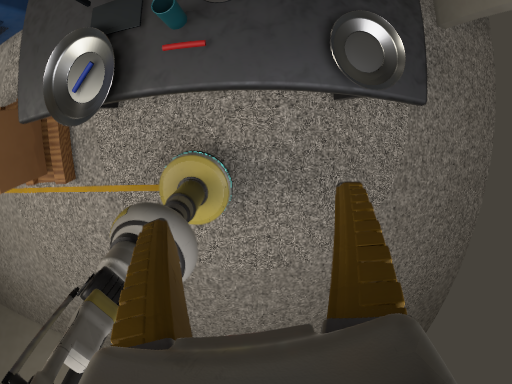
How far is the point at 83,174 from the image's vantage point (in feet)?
5.273

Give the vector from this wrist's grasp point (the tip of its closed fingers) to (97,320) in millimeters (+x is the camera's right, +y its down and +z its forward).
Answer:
(-326, 248, 193)

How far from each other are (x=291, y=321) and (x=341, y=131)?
1836 millimetres

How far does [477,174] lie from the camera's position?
166.1 centimetres

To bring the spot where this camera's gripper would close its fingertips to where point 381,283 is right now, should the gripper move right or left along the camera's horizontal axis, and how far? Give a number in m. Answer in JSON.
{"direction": "right", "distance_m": 0.042}

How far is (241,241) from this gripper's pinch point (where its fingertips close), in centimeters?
168.2

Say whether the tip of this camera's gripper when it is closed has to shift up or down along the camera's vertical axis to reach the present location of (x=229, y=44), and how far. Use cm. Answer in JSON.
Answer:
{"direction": "up", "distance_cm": 47.8}

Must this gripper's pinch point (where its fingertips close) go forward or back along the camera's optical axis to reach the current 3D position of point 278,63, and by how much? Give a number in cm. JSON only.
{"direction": "forward", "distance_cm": 48.9}

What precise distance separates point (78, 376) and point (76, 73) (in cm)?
98.7

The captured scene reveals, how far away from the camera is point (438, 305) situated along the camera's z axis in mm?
2219

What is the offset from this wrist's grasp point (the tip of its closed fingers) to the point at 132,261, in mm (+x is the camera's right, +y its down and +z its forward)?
(-61, 17, -61)

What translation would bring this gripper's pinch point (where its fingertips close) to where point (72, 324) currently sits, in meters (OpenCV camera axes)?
(-0.349, 0.235, 0.137)

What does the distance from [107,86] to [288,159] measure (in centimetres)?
122.5

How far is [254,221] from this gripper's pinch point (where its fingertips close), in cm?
159.8

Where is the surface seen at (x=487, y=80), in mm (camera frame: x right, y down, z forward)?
(2328, -1121, 1353)

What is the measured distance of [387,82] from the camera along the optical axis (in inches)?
25.23

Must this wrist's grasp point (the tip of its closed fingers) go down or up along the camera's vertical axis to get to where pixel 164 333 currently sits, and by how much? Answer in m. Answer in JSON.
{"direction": "down", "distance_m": 0.027}

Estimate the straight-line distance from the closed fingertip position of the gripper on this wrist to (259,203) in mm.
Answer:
1543

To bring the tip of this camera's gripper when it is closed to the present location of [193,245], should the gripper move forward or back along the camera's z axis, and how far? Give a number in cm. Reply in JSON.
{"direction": "forward", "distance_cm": 58.8}

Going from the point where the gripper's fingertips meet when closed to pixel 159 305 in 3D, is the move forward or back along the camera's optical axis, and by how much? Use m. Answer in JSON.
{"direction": "back", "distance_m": 0.092}
